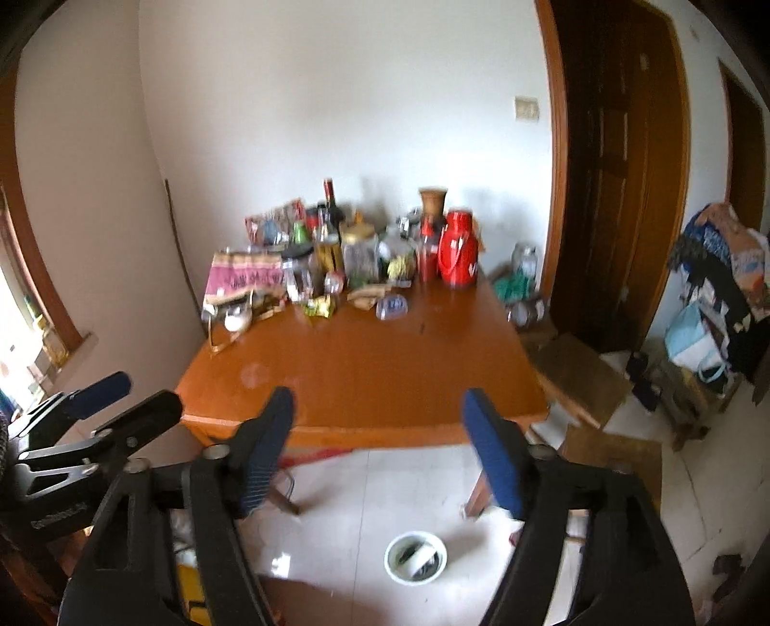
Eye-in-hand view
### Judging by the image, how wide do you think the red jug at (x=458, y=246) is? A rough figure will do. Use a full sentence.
The real-world width of the red jug at (x=458, y=246) is close to 0.10 m.

